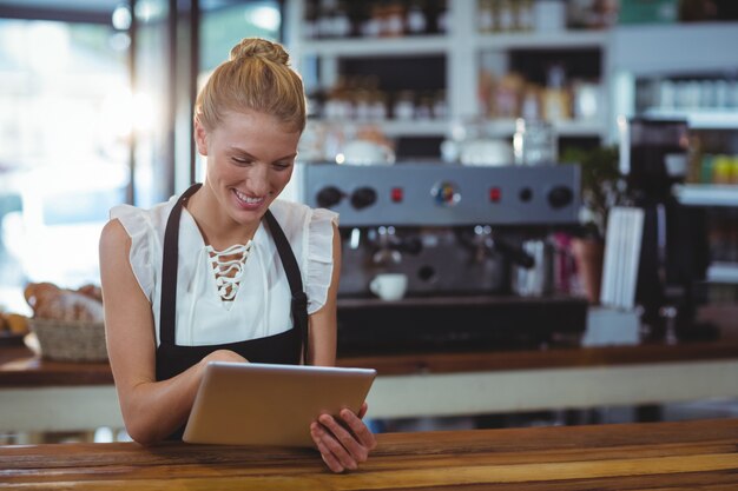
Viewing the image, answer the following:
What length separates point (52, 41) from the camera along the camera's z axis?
8.23m

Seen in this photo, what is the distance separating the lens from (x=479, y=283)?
2834 mm

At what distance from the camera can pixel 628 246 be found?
2.92m

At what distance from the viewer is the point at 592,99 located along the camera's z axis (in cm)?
556

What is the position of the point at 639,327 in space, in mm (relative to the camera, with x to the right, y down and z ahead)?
(760, 232, 2971)

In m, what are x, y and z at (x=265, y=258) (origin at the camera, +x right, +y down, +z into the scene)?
(-0.18, 0.02, 1.83)

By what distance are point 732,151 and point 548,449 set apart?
429 centimetres

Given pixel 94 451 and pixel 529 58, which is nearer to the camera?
pixel 94 451

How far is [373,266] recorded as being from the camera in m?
2.76

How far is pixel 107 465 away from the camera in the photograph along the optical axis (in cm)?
146

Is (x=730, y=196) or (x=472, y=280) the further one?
(x=730, y=196)

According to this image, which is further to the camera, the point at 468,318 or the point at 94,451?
the point at 468,318

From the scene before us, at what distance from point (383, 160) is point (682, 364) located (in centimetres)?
97

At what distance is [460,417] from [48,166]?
19.8ft

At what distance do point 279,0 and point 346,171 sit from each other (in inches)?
151

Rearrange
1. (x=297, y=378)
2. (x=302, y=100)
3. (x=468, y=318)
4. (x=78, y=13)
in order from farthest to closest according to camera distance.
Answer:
(x=78, y=13) → (x=468, y=318) → (x=302, y=100) → (x=297, y=378)

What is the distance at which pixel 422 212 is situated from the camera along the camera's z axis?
273 centimetres

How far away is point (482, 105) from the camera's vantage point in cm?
567

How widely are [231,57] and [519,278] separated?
1.35m

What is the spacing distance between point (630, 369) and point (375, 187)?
32.6 inches

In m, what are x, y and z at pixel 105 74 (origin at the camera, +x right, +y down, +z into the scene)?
(-2.10, -1.36, 8.42)

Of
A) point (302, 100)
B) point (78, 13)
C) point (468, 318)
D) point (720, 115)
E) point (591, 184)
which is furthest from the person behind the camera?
point (78, 13)

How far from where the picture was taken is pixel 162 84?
18.0 ft
